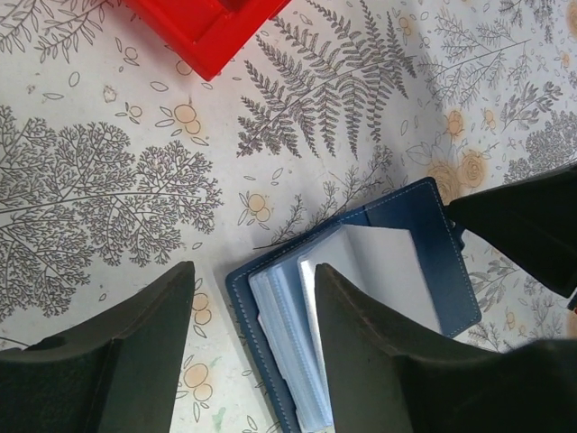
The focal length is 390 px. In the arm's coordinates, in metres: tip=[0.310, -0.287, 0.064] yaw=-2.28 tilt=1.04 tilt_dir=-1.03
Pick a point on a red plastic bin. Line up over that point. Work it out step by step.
Red plastic bin: pixel (204, 27)
Where the gripper would land: (204, 265)
Offset right in the picture ~ -0.017 m
Offset up in the picture ~ 0.101 m
Picture right, in the arm's axes = (cos(yaw), sin(yaw)) = (cos(-2.28), sin(-2.28)) = (-0.651, -0.759)
Picture up, in the arm's axes = (-sin(yaw), cos(yaw)) = (0.759, -0.651)
Move = offset right * picture right + offset up * picture up = -0.017 * (-0.651, -0.759) + 0.101 * (0.759, -0.651) = (0.088, -0.053) m
Goal = tip + move = (0.310, -0.287) + (0.088, -0.053) = (0.398, -0.340) m
Distance to move = sqrt(0.088**2 + (-0.053)**2) = 0.103 m
Already lined up (within 0.02 m)? 0.103 >= 0.02, so no
